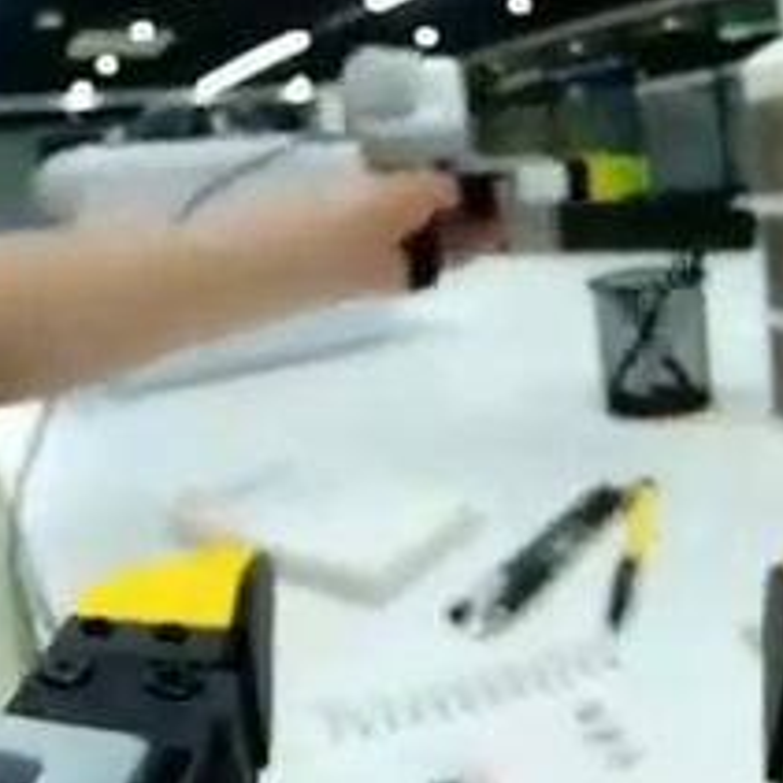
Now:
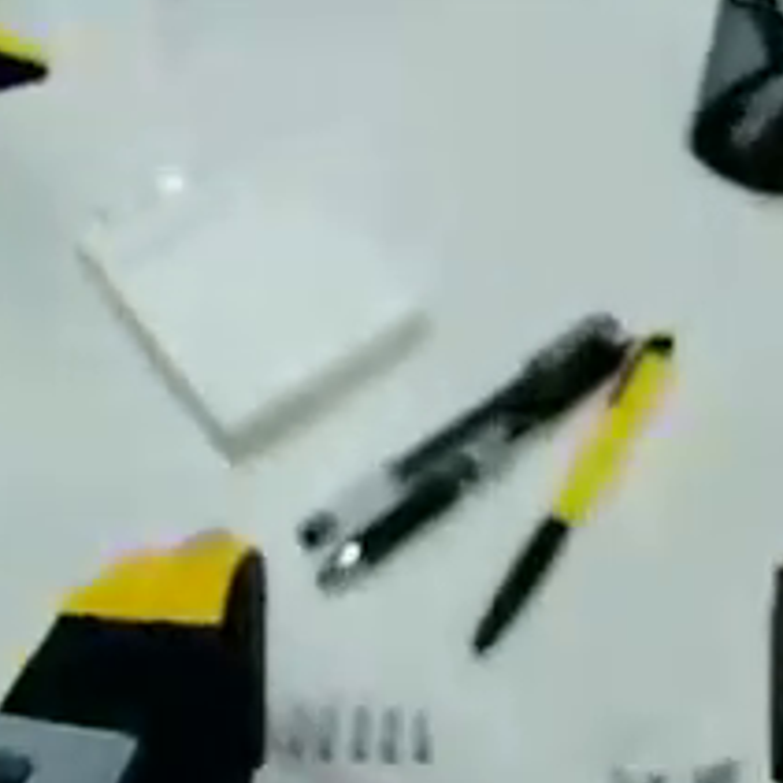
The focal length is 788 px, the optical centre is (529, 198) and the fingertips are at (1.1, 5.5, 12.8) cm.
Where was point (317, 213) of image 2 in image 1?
[370, 478]
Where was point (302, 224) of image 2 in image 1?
[363, 483]
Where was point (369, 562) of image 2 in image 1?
[510, 613]
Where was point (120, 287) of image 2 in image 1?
[228, 528]
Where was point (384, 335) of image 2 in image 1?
[453, 522]
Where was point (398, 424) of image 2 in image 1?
[493, 553]
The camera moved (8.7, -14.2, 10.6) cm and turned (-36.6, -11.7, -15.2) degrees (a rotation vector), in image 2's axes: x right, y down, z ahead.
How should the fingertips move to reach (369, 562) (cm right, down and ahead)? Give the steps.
Same point in image 1: (510, 613)
Lens distortion: significant, but it mostly cancels in the depth
Corrected for the turn = (510, 613) rotated by (36.6, 11.7, 15.2) degrees = (636, 84)
Parallax in y = 84 - 562 = -478 px
Pixels from centre = 84 - 198 = -114 px
Depth = (focal length * move down - pixels from centre * move ahead) / parallax = (788 * (-14.2) - (-114) * 10.6) / (-478) = (-11189.6 - (-1208.4)) / (-478) = -9981.2 / (-478) = 20.9 cm
Right of the camera ~ -4.7 cm
Down from the camera ~ 10.6 cm
Offset = (right, down, depth) - fingertips = (-4.7, 10.6, 20.9) - (1.1, 5.5, 12.8) = (-5.8, 5.1, 8.1) cm
Between the fingers? no
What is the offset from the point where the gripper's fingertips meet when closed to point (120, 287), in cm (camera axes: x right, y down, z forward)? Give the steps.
Same point in image 1: (228, 528)
Lens distortion: too large to triangulate
Estimated depth ~ 27.7 cm
Right of the camera ~ -16.0 cm
Down from the camera ~ 3.5 cm
Offset = (right, down, depth) - fingertips = (-16.0, 3.5, 27.7) - (1.1, 5.5, 12.8) = (-17.1, -2.0, 14.9) cm
Between the fingers? no
